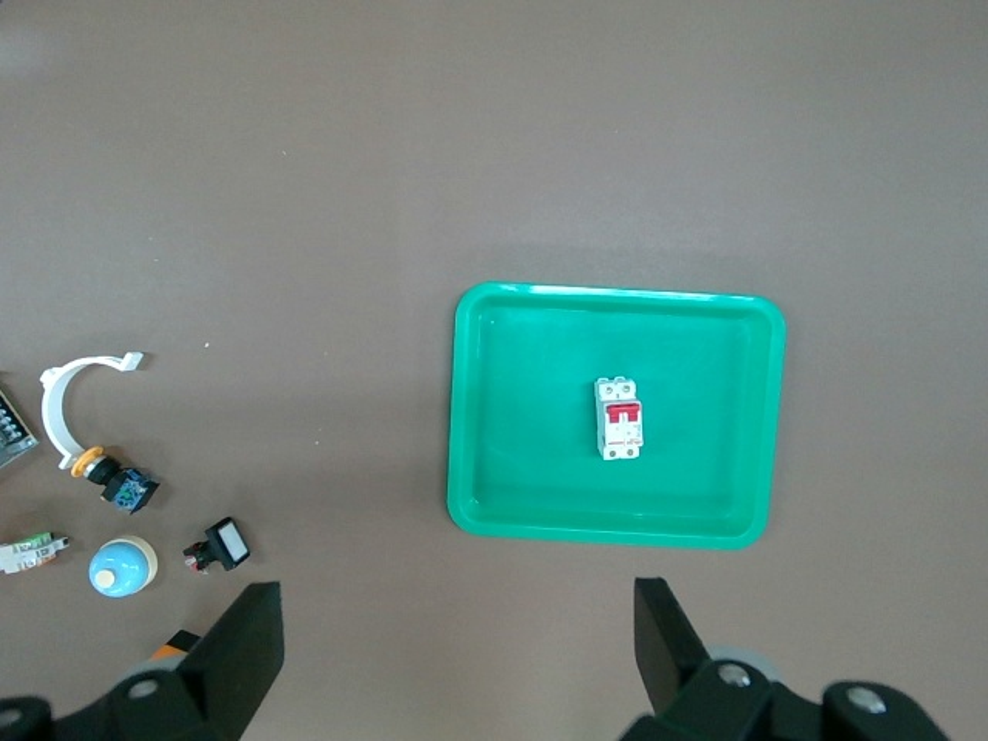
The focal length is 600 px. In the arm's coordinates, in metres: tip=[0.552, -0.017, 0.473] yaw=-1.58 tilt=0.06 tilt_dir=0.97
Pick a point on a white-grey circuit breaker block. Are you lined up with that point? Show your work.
White-grey circuit breaker block: at (618, 420)
Where the gripper would land: (506, 392)
Error right in the image ≈ 0.108 m
Error up in the image ≈ -0.020 m
Image right, in the arm's axes = (cos(yaw), sin(yaw)) = (cos(-1.58), sin(-1.58)) = (-0.009, -1.000)
Image up, in the arm's axes = (-sin(yaw), cos(yaw)) = (1.000, -0.009)
Move = error right × image right + error up × image up = 0.108 × (-0.009, -1.000) + (-0.020) × (1.000, -0.009) = (-0.021, -0.108) m
Target = tip + move = (0.552, -0.017) + (-0.021, -0.108) = (0.531, -0.125) m
Distance to move = √((-0.021)² + (-0.108)²) = 0.110 m
Lined up (within 0.02 m)? 0.110 ≥ 0.02, so no
